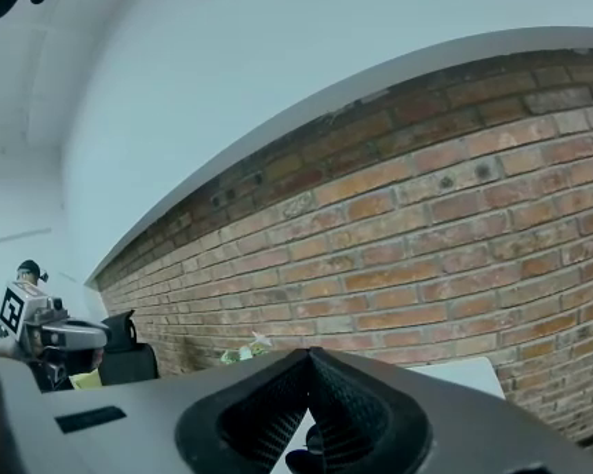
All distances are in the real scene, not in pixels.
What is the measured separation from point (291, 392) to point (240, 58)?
59.9cm

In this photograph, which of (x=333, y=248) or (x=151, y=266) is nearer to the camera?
(x=333, y=248)

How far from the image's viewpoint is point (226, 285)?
0.733 meters

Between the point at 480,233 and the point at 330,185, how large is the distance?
0.365 m

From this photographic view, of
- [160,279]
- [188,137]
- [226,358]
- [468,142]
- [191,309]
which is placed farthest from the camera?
[160,279]

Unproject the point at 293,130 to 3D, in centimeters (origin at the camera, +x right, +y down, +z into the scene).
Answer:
(-1.1, -28.3, 52.3)

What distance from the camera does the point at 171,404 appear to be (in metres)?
0.046

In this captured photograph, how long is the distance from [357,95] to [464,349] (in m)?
0.655

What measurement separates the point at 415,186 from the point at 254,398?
47.9 cm

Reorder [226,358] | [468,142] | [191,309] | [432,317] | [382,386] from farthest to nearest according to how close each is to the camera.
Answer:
[191,309]
[226,358]
[432,317]
[468,142]
[382,386]

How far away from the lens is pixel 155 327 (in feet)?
3.775

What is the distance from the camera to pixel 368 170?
45.6 centimetres

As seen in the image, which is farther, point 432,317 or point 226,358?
point 226,358

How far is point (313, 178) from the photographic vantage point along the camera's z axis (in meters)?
0.521

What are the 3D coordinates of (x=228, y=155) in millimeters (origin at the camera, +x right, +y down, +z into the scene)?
(-171, -205, 496)

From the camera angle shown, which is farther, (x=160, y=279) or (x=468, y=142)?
(x=160, y=279)

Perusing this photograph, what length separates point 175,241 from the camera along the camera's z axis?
84.6 cm

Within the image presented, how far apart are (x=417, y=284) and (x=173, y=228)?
925 millimetres

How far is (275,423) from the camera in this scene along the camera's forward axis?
68 mm

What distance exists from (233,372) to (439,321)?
0.535m

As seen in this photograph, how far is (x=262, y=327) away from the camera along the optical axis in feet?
2.250

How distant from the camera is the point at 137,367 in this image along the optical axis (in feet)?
2.150

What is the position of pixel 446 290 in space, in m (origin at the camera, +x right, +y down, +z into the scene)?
(0.347, 0.121, 0.410)
